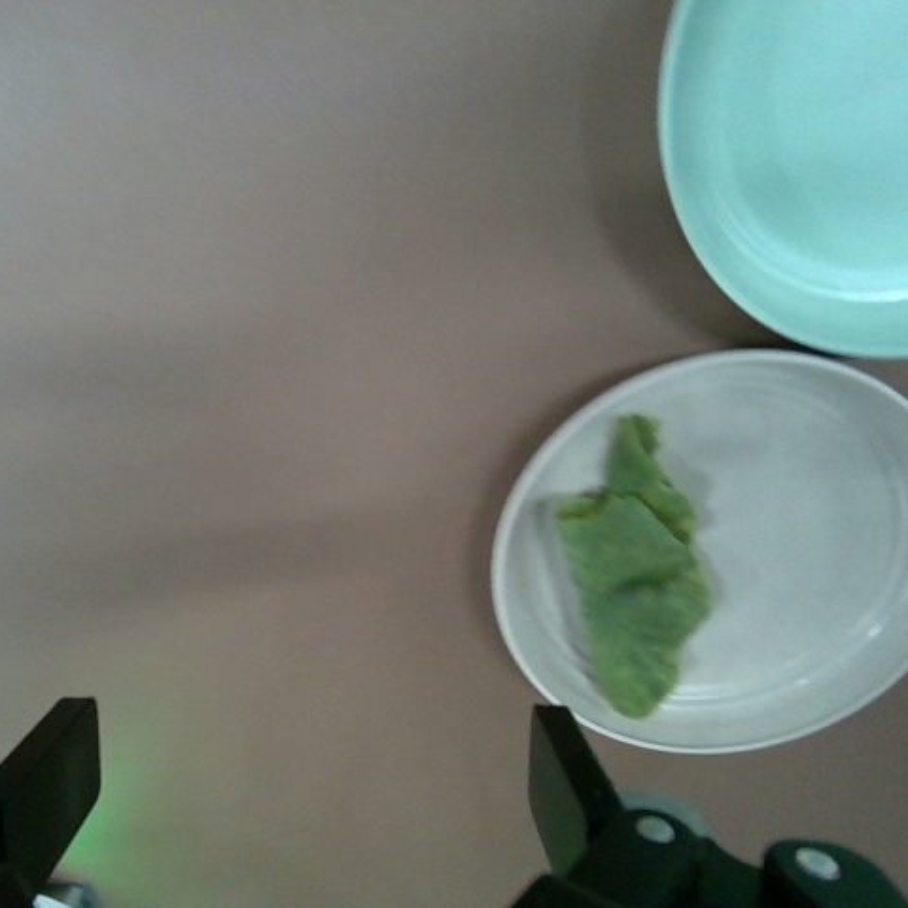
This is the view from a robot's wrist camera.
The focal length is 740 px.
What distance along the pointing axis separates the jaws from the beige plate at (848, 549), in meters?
0.166
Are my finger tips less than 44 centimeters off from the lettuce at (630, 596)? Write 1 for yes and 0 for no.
1
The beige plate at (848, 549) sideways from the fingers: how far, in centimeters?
right: 23.0
